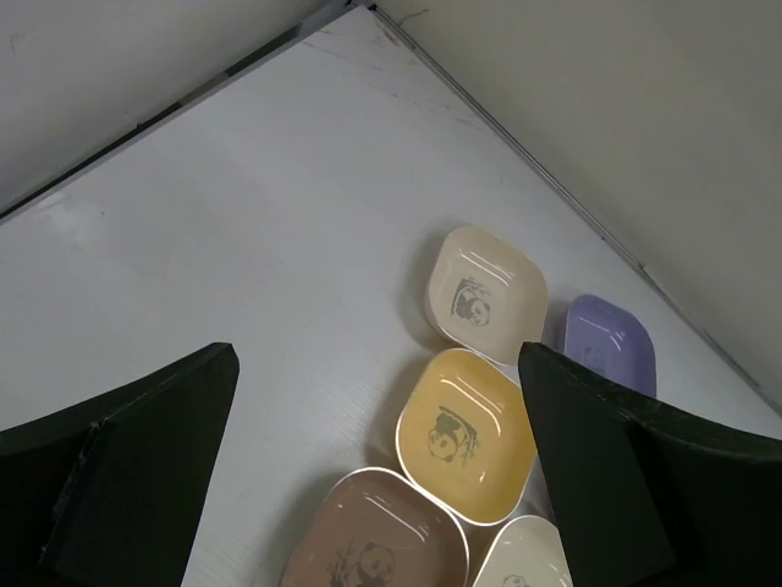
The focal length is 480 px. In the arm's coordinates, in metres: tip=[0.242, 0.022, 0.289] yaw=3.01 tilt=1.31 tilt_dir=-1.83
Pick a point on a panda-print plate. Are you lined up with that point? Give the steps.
Panda-print plate: at (379, 535)
Going straight down, the gripper lands at: (242, 443)
Gap right in the image ≈ 0.120 m
Gap up in the image ≈ -0.072 m
Image right, in the arm's axes = (cos(yaw), sin(yaw)) = (cos(3.01), sin(3.01)) = (-0.991, 0.131)
Image up, in the arm's axes = (-sin(yaw), cos(yaw)) = (-0.131, -0.991)
Move = gap right * image right + gap up * image up = 0.120 * (-0.991, 0.131) + (-0.072) * (-0.131, -0.991) = (-0.109, 0.087) m
Goal = tip + move = (0.242, 0.022) + (-0.109, 0.087) = (0.133, 0.109) m
Length of the move = sqrt((-0.109)^2 + 0.087^2) = 0.139 m
Lined up (within 0.02 m)? 0.139 >= 0.02, so no
